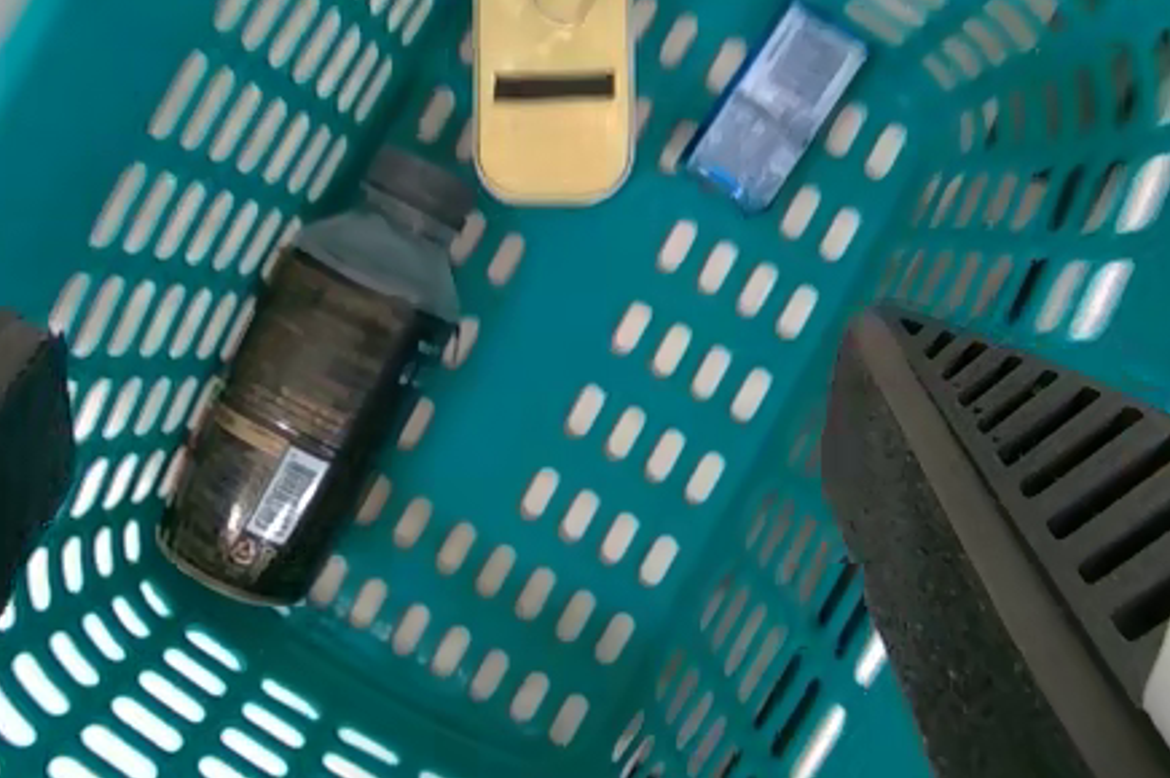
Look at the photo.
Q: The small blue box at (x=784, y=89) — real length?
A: 0.074 m
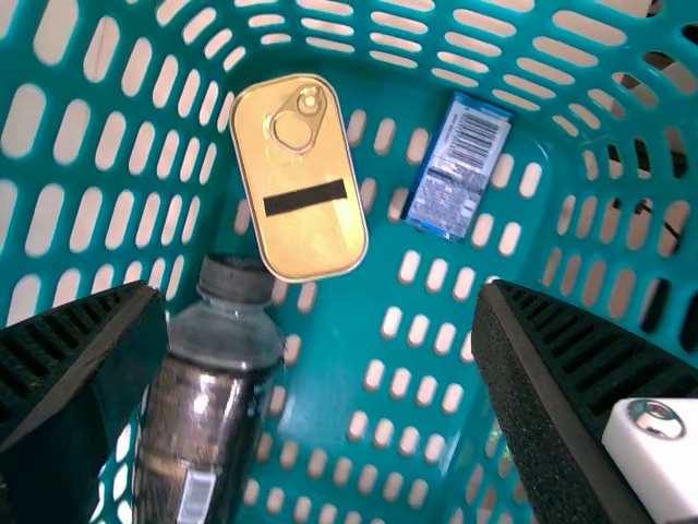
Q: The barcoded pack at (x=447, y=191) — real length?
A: 0.075 m
